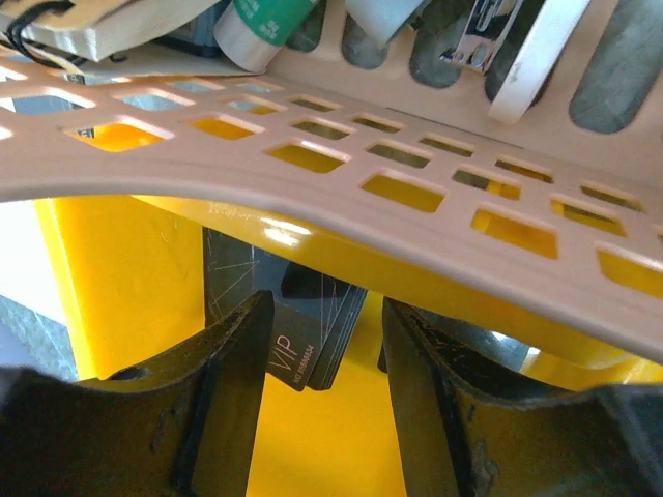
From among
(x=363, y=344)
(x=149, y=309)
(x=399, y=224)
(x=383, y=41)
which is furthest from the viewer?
(x=363, y=344)

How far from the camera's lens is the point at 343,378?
0.182 metres

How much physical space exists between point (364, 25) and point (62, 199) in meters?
0.097

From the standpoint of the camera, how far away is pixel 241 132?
0.302ft

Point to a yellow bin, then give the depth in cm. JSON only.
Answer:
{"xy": [124, 280], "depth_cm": 14.1}

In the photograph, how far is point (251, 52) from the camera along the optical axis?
0.128 metres

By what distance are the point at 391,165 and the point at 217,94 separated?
0.180ft

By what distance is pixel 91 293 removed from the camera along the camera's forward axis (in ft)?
0.432

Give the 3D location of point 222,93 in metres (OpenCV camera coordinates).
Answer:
(-0.029, -0.043, 0.110)

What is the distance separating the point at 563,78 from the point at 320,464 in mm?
155

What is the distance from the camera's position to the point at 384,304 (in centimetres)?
13.9

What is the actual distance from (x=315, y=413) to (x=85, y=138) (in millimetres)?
138

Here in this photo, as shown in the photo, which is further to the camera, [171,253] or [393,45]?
[171,253]

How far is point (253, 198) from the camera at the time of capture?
2.43 inches

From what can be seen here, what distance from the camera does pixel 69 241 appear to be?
0.393 feet

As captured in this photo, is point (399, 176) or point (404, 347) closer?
point (399, 176)

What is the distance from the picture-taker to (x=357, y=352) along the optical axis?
0.182 metres

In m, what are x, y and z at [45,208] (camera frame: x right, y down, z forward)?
(-0.082, -0.012, 0.115)
